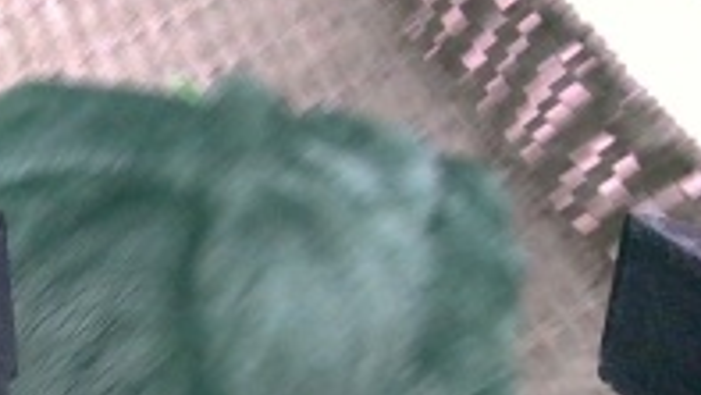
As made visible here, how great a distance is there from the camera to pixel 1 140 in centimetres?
15.8

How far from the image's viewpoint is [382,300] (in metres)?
0.16

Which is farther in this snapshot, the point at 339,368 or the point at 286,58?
the point at 286,58

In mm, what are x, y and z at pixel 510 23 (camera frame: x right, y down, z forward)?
(43, -48, 223)

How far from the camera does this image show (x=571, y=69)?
212mm

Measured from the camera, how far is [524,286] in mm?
236

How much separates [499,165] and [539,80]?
3.5cm

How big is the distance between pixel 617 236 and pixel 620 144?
0.03 m

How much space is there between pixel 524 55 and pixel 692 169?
0.06m

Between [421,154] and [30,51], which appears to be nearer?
[421,154]

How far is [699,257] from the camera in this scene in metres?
0.09

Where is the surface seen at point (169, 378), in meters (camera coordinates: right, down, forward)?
(-0.032, 0.032, 0.132)

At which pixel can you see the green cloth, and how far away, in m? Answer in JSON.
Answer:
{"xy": [236, 350], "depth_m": 0.135}

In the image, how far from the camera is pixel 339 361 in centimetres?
14.9

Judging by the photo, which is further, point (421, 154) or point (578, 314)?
point (578, 314)

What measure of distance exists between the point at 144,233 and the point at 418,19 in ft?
0.49

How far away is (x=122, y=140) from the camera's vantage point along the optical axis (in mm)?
161

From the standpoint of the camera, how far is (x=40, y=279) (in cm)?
14.0
